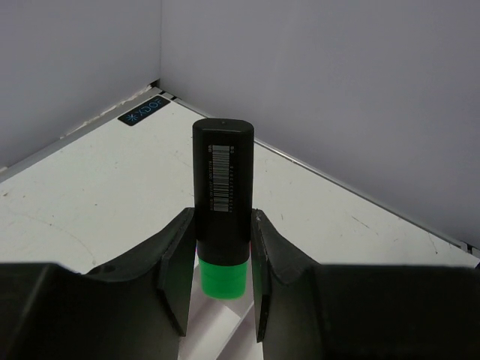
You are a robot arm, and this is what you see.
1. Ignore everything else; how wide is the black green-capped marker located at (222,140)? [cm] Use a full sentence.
For the black green-capped marker located at (222,140), the width is 2.5 cm.
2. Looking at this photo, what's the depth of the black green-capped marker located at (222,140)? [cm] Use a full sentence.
The camera sees the black green-capped marker located at (222,140) at a depth of 10.9 cm.
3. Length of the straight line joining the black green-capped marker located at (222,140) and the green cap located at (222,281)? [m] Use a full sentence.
Between the black green-capped marker located at (222,140) and the green cap located at (222,281), the distance is 0.076 m.
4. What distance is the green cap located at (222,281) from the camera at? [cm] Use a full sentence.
In this image, the depth of the green cap located at (222,281) is roughly 14.8 cm.
